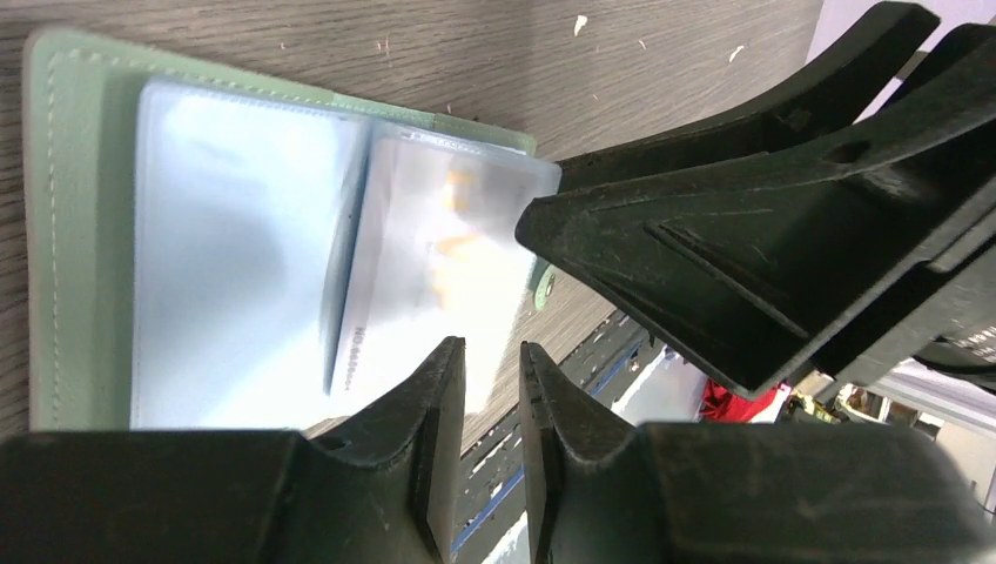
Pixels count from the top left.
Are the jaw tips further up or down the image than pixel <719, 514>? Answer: Up.
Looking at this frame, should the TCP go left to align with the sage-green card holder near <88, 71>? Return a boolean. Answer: true
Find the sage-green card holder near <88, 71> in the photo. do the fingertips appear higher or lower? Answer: Lower.
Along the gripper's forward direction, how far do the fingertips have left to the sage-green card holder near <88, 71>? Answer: 0.007 m.
